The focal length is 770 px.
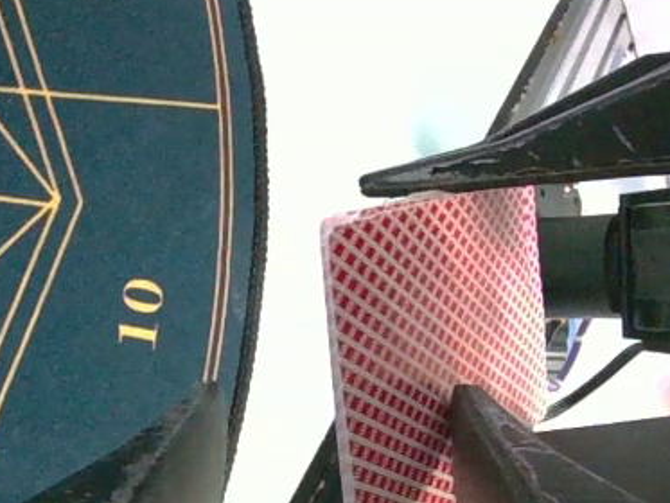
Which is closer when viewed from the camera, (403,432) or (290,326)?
(403,432)

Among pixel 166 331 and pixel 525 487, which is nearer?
pixel 525 487

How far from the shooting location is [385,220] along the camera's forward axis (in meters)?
0.128

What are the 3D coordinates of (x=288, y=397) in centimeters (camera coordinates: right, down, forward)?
(-2.0, 6.2, 32.5)

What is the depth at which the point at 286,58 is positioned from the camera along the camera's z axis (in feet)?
1.089

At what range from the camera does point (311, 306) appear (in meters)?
0.338

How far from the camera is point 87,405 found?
245 mm

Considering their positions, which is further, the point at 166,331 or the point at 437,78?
the point at 437,78

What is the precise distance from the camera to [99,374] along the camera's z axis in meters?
0.248

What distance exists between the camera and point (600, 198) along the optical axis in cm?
60.0

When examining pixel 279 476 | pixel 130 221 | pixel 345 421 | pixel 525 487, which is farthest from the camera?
pixel 279 476

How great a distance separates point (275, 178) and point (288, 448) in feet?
0.372

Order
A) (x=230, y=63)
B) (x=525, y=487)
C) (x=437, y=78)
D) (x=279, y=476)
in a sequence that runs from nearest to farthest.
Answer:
(x=525, y=487)
(x=230, y=63)
(x=279, y=476)
(x=437, y=78)

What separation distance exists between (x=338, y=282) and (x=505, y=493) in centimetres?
4.1

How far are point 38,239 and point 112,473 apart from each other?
0.154 metres

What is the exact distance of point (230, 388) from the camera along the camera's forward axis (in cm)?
29.4

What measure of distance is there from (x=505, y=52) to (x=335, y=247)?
1.381ft

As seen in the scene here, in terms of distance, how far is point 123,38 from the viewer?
0.262 meters

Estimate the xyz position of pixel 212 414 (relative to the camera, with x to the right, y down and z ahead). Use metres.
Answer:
(-0.020, 0.027, 0.127)

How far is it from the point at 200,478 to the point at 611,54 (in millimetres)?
620

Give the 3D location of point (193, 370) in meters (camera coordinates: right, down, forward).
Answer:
(-0.051, 0.044, 0.279)

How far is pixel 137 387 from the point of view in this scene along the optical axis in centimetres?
26.0
